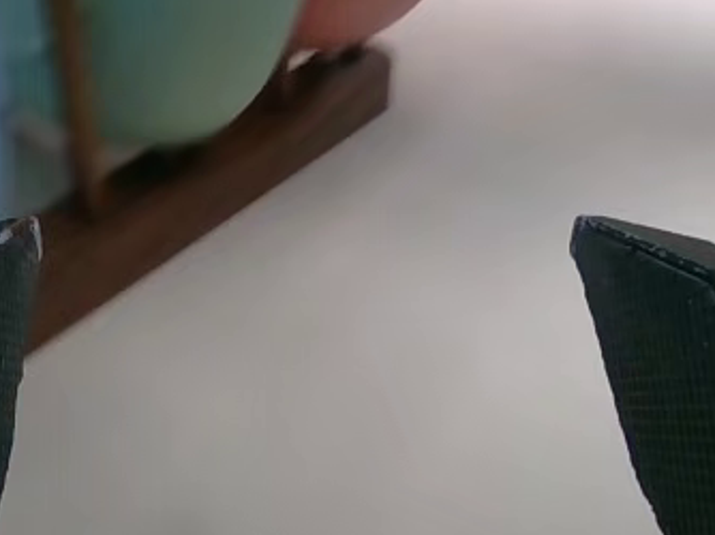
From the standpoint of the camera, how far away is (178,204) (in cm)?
22.7

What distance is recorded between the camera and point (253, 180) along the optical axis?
24.5cm

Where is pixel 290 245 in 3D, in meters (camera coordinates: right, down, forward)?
(-0.019, -0.006, 0.229)

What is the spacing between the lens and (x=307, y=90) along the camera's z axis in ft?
0.883

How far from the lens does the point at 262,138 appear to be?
0.251m

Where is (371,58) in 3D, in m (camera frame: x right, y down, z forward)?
(0.004, -0.070, 0.284)

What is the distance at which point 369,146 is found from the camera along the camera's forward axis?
0.267 metres

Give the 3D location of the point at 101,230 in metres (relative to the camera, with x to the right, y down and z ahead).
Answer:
(-0.065, -0.009, 0.210)

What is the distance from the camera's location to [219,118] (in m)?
0.218

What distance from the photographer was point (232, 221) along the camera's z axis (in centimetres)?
23.6

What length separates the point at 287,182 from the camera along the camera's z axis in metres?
0.250

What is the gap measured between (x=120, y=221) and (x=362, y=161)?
8.1 cm

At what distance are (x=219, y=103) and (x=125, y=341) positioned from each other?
2.51 inches

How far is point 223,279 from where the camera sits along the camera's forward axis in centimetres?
21.8
